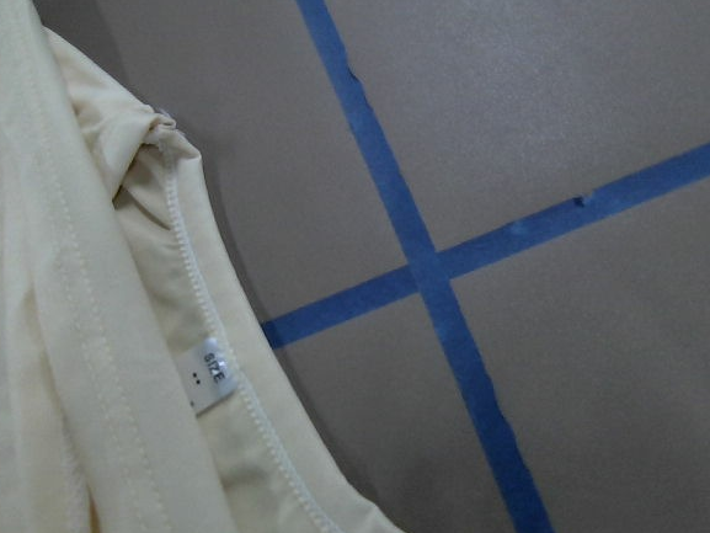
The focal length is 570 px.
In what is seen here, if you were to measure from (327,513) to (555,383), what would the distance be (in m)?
0.08

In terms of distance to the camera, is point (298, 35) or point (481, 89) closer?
point (481, 89)

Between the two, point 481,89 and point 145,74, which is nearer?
point 481,89

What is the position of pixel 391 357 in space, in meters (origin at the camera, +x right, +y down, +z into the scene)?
(0.012, 0.029, 0.180)

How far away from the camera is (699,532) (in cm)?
14.8

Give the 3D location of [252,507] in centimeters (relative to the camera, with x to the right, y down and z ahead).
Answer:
(-3.1, 7.3, 17.3)

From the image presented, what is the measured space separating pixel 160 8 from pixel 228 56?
0.141 feet

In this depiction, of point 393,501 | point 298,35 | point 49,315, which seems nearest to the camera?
point 393,501

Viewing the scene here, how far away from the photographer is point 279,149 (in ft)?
0.69

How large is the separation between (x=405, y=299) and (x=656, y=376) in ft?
0.25

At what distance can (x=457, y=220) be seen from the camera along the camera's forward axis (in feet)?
0.62

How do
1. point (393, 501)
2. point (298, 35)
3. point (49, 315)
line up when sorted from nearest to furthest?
point (393, 501) < point (49, 315) < point (298, 35)

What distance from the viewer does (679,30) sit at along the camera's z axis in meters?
0.19

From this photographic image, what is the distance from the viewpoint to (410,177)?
19.6 cm

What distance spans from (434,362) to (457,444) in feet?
0.08

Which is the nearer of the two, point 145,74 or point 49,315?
point 49,315

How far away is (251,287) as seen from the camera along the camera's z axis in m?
0.20

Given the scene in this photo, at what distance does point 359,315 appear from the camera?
18.6 centimetres

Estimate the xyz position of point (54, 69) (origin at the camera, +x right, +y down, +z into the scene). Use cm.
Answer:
(-11.6, -7.6, 22.0)

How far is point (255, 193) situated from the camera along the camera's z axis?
0.21 m

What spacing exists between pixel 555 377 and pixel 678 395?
33 mm

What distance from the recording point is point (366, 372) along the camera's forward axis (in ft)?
0.59

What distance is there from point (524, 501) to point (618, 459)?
1.12 inches
